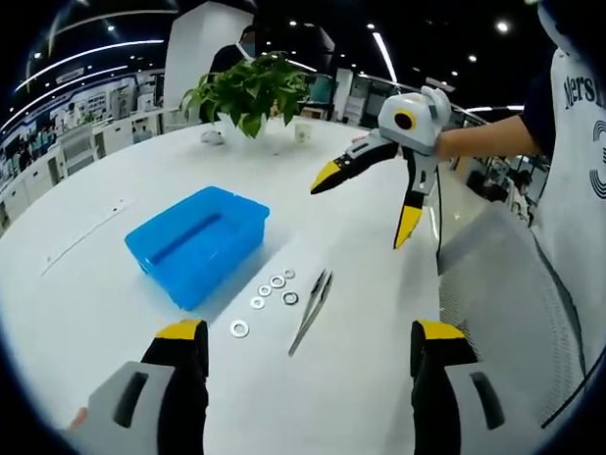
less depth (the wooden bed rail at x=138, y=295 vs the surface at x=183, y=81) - not found
the blue container at x=196, y=239 depth value - 27 centimetres
the potted plant at x=247, y=90 distance from viewpoint - 43 centimetres
